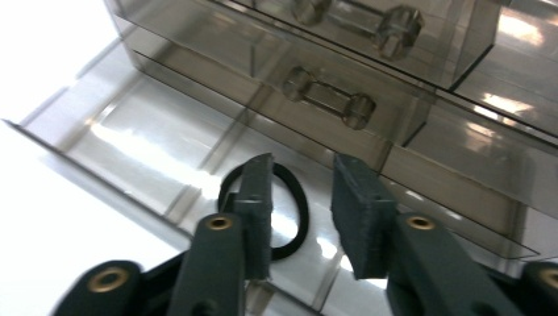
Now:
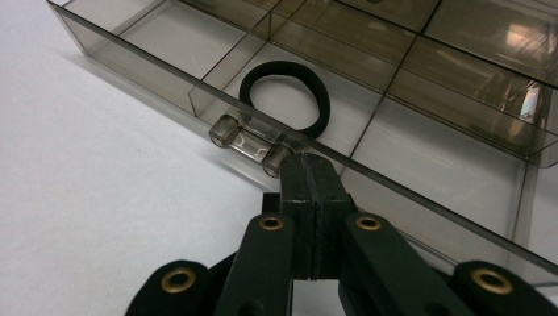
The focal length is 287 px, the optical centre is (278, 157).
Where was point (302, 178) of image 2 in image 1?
on the gripper
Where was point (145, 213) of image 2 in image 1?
out of view
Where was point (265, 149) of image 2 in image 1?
hidden
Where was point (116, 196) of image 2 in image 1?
out of view
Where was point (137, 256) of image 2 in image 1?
out of view
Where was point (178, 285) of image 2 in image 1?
on the gripper
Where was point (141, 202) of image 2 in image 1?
out of view
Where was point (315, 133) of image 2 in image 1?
[296, 242]
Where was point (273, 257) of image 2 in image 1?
on the gripper
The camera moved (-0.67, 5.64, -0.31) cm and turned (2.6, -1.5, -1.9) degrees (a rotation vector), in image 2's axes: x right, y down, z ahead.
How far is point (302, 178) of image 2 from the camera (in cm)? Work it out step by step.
Same point in image 1: it moves with the camera, so can't triangulate
Depth by eye ≈ 8.3 cm
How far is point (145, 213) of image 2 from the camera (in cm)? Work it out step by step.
Same point in image 1: out of view, so can't triangulate
Depth by eye ≈ 11.3 cm
